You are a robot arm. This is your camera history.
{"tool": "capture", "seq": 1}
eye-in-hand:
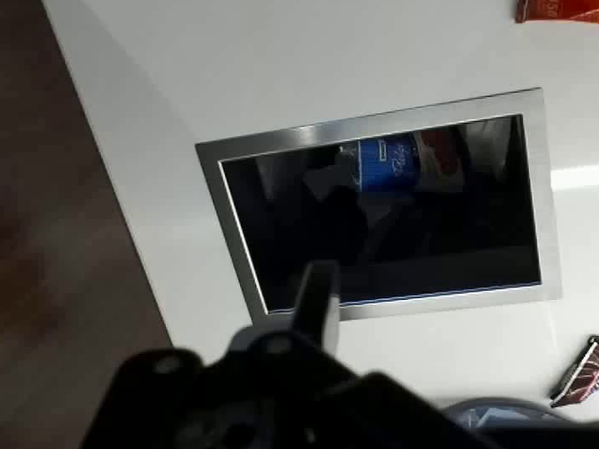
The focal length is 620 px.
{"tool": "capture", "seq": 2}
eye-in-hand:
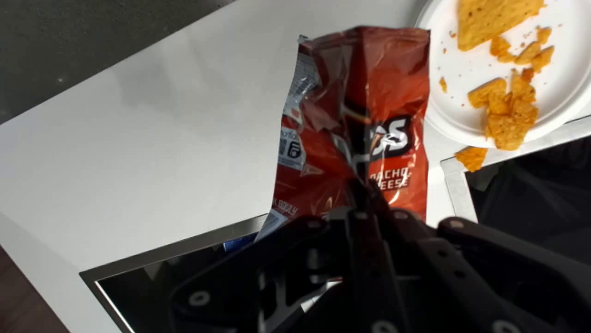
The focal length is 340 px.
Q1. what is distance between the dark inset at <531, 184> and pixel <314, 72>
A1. 0.641 meters.

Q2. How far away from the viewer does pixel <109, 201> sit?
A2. 0.401 meters.

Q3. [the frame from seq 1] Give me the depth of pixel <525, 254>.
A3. 0.510 meters.

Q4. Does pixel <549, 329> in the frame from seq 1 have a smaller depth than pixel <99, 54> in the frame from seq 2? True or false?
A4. True.

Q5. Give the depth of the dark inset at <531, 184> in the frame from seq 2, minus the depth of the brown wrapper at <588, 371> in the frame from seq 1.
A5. 0.100 meters.

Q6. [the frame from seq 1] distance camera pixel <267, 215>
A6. 0.556 meters.

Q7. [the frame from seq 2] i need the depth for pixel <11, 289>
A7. 0.457 meters.

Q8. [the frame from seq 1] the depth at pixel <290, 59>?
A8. 0.492 meters.

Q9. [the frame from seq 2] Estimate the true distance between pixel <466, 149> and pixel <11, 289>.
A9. 0.590 meters.

